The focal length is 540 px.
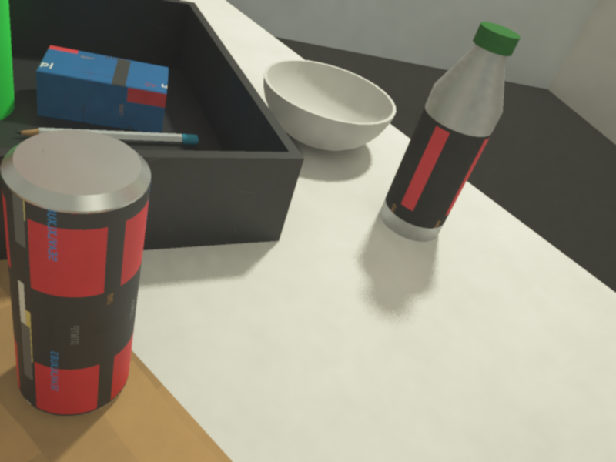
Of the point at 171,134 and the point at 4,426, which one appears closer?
the point at 4,426

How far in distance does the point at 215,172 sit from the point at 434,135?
0.572 feet

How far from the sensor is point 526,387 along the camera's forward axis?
0.368m

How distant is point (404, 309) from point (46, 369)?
24.3cm

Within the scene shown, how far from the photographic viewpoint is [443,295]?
422 mm

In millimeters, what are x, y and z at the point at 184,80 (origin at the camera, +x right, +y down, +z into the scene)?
(-133, -163, 588)

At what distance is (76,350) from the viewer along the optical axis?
0.235 metres

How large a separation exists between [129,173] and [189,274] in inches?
6.55

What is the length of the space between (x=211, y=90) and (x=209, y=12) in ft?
1.109

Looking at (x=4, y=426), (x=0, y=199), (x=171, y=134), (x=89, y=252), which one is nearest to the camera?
(x=89, y=252)

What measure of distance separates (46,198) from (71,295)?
0.045 meters

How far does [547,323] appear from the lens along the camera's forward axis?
429 millimetres

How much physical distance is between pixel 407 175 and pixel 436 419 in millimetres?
199

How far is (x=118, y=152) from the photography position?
218mm

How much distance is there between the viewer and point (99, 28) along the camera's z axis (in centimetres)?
54.7

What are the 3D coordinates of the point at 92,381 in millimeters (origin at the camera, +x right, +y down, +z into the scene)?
(-100, 70, 253)

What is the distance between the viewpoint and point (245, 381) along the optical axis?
312 mm

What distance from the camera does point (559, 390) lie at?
0.374 meters

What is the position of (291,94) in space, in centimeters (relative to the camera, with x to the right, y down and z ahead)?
(-1.8, -14.9, 59.5)

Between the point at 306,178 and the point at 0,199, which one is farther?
the point at 306,178

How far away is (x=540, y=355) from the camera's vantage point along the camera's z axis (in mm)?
398

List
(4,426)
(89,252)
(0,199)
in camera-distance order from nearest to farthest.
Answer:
(89,252)
(4,426)
(0,199)

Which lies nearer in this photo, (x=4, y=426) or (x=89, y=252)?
(x=89, y=252)
